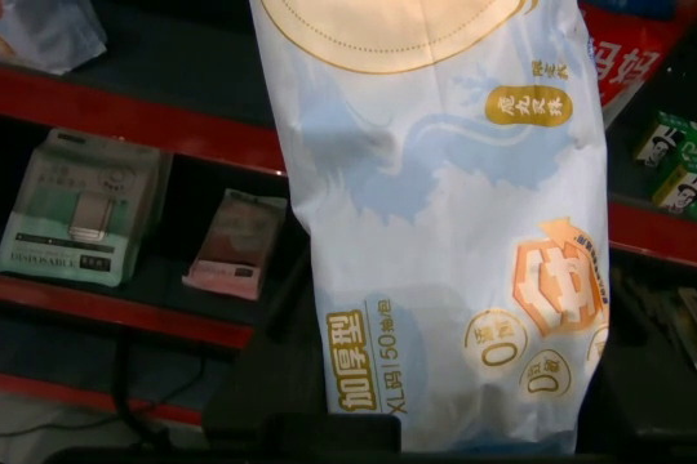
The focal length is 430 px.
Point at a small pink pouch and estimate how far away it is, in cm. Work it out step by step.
Position in the image: (229, 266)
Edges: (207, 233), (269, 252)
Span in the image = sqrt((269 - 207)^2 + (252 - 233)^2) = 65 px
Actual span ≈ 11.5 cm
Depth = focal length * actual span / span in the image = 430 * 11.5 / 65 = 76.1 cm
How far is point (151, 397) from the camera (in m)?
0.964
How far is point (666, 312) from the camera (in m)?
0.778
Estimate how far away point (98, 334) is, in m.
0.980
